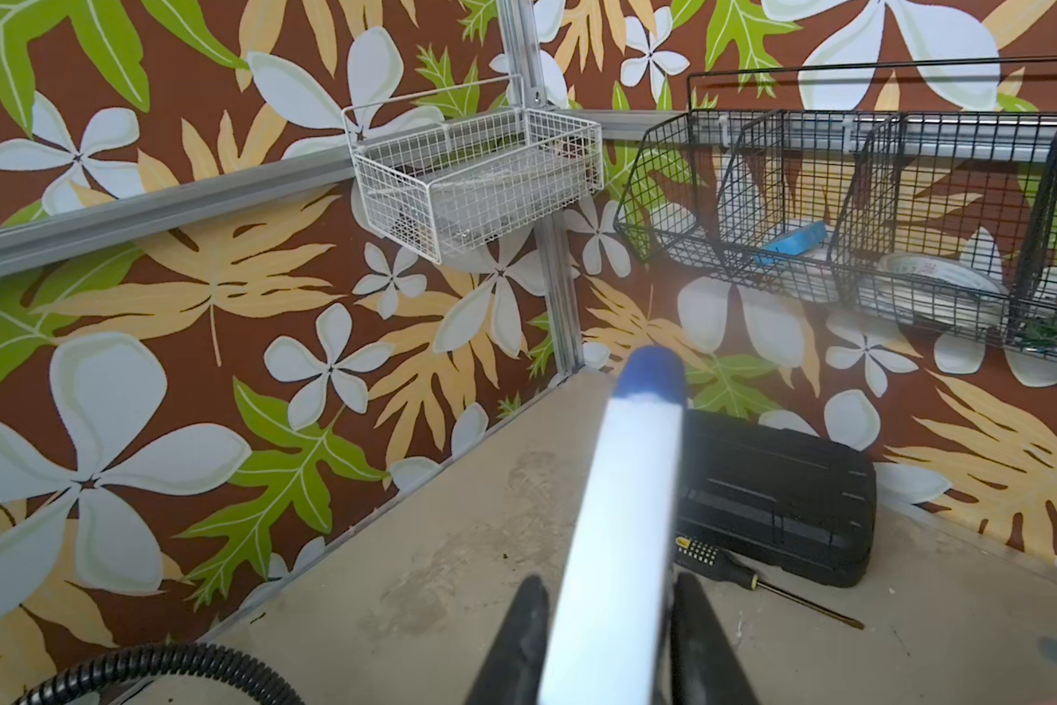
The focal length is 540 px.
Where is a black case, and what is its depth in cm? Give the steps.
Location: (779, 492)
Edges: (760, 561), (790, 430)
Size in pixels = sqrt((790 - 760)**2 + (561 - 430)**2) = 134 px
Actual size ~ 14.0 cm
Distance from the camera = focal length * actual size / size in pixels = 540 * 14.0 / 134 = 56.4 cm
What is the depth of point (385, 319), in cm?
70.0
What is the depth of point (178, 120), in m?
0.50
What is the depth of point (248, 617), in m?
0.58
